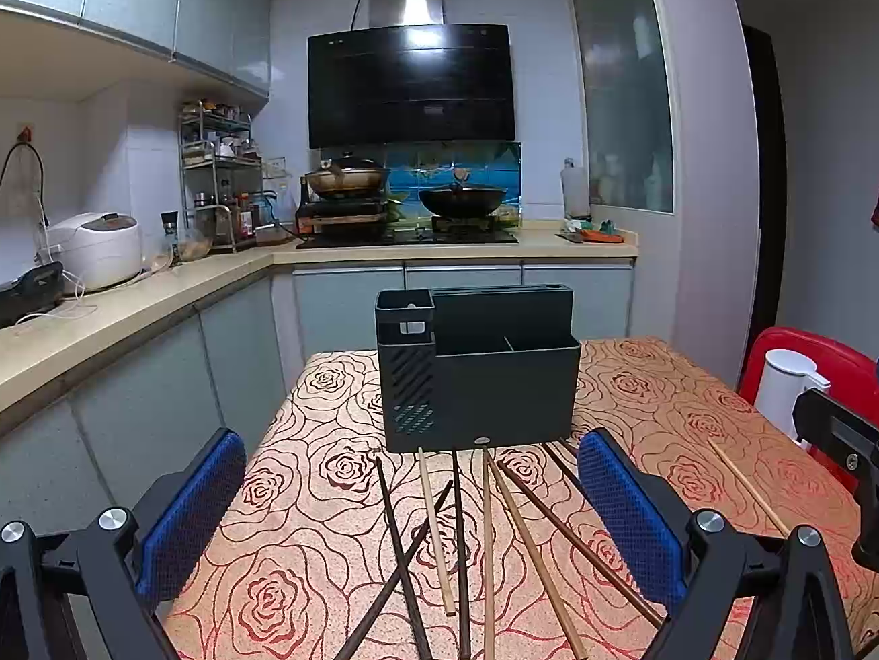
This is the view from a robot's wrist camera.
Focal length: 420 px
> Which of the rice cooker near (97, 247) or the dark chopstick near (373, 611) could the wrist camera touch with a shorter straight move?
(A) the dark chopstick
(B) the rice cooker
(A) the dark chopstick
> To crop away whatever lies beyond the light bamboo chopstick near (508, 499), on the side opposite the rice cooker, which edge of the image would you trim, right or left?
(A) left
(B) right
(B) right
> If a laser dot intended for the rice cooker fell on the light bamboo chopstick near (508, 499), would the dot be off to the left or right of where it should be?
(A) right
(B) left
(A) right
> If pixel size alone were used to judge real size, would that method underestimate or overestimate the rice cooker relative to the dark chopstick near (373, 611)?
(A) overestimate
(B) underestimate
(B) underestimate
